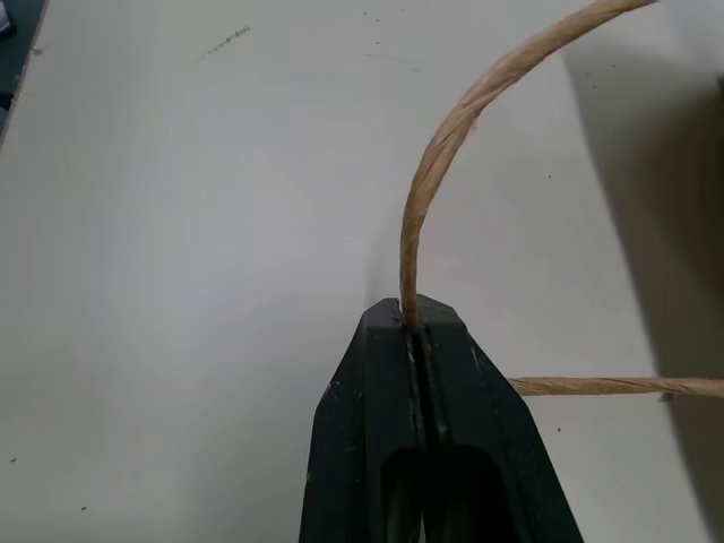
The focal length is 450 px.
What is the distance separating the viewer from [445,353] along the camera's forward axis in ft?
0.233

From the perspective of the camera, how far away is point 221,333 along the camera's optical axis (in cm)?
10.3

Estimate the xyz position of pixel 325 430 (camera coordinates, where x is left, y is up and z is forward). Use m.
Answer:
(0.004, -0.022, 0.063)

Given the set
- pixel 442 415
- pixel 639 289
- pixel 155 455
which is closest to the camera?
pixel 442 415

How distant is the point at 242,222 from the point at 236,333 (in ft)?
0.094

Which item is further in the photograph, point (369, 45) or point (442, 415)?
point (369, 45)

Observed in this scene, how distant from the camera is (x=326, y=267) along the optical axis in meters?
0.112

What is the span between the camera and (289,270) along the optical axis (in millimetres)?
111

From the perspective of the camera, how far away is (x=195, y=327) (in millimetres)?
103

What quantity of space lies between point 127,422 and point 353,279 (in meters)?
0.060

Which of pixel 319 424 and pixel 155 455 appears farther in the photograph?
pixel 155 455

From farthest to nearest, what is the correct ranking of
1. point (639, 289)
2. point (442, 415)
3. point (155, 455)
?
point (639, 289) > point (155, 455) > point (442, 415)

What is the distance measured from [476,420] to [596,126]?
0.119 m

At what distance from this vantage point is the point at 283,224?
11.4 cm

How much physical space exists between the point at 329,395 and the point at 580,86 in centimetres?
13.3

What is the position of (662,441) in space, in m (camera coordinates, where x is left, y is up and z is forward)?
(-0.071, -0.039, 0.102)

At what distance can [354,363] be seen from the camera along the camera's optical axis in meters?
0.072

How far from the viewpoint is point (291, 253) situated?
0.112m

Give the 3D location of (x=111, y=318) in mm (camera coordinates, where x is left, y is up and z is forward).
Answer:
(56, -11, 102)

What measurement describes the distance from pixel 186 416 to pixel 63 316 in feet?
0.121

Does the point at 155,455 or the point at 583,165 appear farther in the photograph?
the point at 583,165

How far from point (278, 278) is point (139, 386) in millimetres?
39

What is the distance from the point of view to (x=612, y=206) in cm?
13.1
